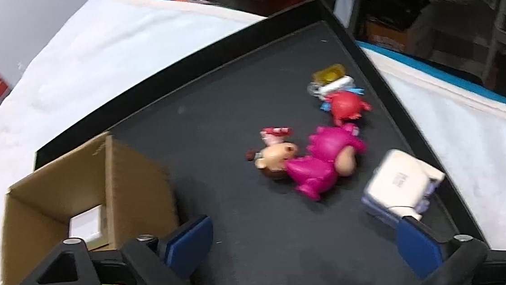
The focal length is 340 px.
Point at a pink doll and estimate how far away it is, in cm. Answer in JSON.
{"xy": [317, 166], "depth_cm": 24.7}
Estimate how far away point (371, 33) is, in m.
0.712
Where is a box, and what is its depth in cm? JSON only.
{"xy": [136, 184], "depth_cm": 22.0}
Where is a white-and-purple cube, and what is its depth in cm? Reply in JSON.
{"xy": [403, 188], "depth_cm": 21.0}
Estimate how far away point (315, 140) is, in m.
0.256
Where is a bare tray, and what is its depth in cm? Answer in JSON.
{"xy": [249, 93], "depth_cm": 32.7}
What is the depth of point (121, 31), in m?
0.472
